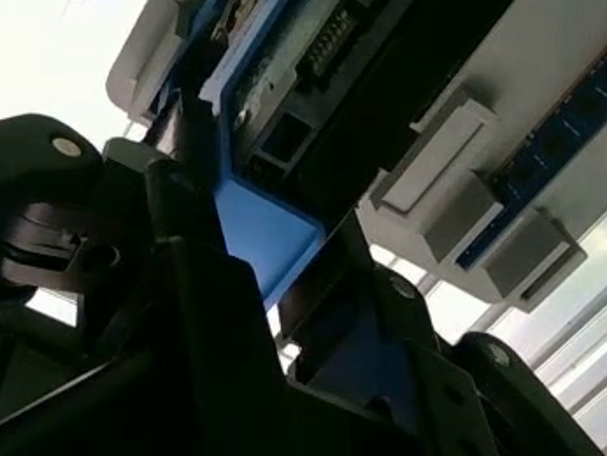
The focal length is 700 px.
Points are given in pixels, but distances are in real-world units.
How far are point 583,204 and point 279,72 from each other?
230mm

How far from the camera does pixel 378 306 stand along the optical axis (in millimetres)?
117

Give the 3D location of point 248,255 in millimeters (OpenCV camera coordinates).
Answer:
(-10, 5, 123)

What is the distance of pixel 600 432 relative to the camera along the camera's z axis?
40.0 centimetres

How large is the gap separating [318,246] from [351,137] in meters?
0.020

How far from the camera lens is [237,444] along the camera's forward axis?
0.219 feet

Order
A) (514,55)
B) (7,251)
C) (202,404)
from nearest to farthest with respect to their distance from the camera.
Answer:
1. (202,404)
2. (7,251)
3. (514,55)

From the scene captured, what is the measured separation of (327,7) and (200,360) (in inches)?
2.56

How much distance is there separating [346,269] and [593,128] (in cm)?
17.2

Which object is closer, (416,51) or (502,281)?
(416,51)

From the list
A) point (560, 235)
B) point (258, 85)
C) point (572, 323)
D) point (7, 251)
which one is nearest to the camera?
point (7, 251)

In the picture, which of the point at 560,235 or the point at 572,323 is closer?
the point at 560,235

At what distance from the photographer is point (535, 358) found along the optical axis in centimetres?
36.7

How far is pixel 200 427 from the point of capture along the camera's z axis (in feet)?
0.218

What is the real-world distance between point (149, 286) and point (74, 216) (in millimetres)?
18

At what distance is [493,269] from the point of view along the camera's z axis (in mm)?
317

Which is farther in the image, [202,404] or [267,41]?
[267,41]

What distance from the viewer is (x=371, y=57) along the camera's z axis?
0.111 m

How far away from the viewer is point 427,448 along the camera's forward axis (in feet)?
0.275

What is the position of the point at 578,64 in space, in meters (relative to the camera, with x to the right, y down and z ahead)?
(0.103, -0.062, 0.277)

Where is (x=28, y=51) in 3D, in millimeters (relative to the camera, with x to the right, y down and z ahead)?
(-104, -67, 253)

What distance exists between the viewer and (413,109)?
4.57 inches

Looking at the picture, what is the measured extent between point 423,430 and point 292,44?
6.6cm
